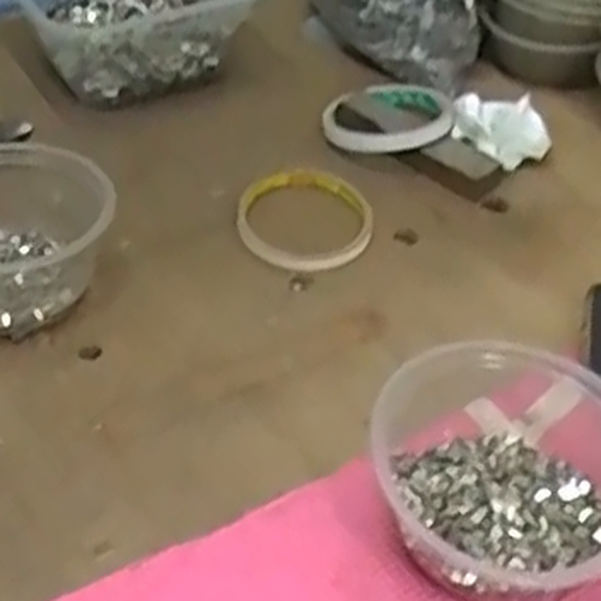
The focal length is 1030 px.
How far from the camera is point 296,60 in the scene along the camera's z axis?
2.475ft

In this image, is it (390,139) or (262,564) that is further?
(390,139)

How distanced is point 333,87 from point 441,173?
0.125 meters

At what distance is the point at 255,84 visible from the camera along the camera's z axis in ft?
2.395

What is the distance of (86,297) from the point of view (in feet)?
1.850

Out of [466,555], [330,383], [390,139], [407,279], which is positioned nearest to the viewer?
[466,555]

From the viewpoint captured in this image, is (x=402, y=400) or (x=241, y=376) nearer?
(x=402, y=400)

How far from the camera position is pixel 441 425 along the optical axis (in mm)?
514

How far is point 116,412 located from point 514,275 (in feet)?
0.816

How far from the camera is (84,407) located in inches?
20.32

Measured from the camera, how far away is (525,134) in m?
0.681

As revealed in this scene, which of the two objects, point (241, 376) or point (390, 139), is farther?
point (390, 139)

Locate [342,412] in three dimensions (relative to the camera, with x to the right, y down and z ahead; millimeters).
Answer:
(20, 54, 514)

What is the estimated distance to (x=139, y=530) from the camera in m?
0.467

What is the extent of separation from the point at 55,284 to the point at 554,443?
26.8 cm

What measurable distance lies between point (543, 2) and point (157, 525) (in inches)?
18.34

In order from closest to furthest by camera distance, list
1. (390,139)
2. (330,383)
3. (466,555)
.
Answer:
(466,555), (330,383), (390,139)

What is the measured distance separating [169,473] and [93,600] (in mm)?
76

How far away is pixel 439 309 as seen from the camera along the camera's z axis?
58.6 centimetres

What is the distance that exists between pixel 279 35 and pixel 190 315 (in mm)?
300

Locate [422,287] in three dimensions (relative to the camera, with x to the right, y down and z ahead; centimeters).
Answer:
(6.9, -0.8, 59.7)

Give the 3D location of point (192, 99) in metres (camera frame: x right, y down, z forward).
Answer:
(-0.077, -0.143, 0.725)

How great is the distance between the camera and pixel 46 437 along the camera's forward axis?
19.79 inches
